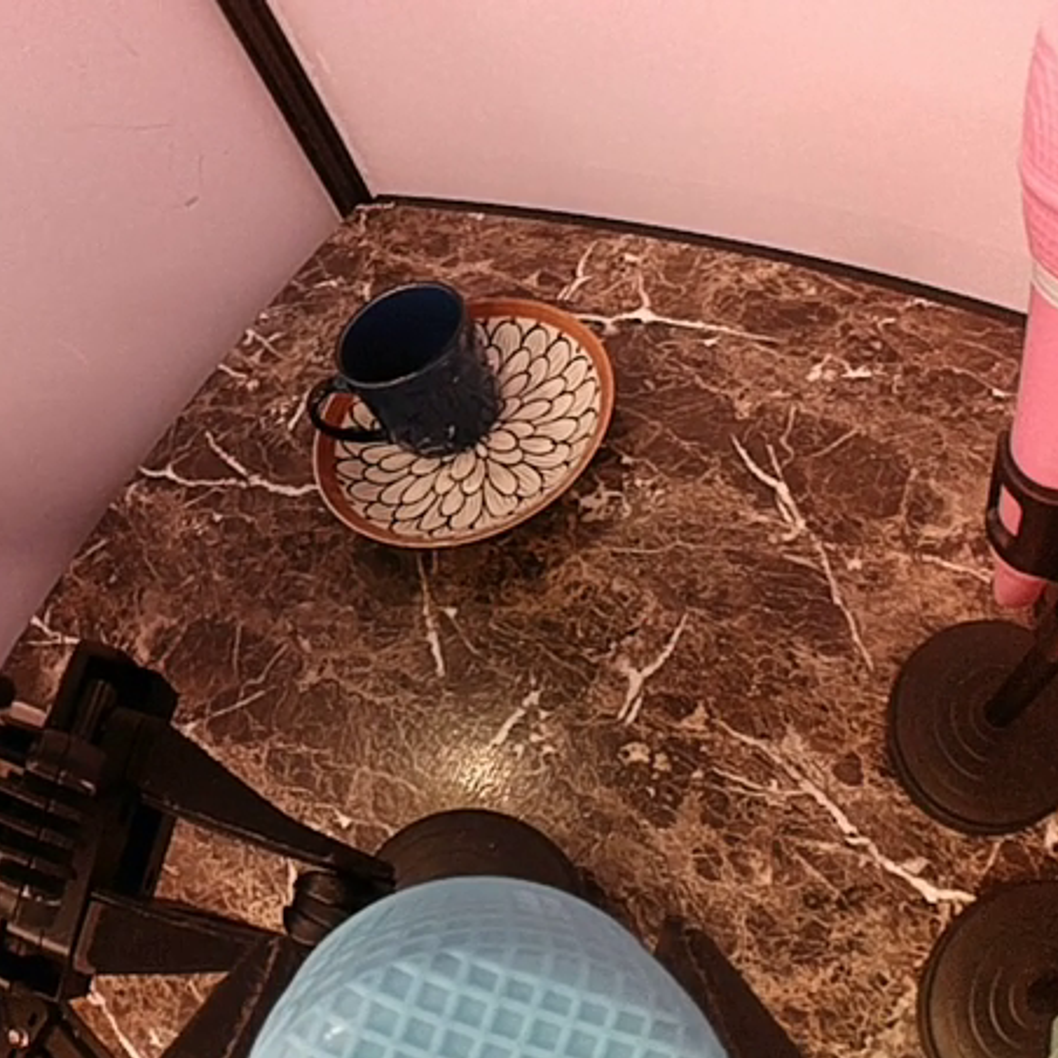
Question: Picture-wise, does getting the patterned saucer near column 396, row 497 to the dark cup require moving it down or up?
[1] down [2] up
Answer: [2] up

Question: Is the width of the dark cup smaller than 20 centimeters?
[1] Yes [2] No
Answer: [1] Yes

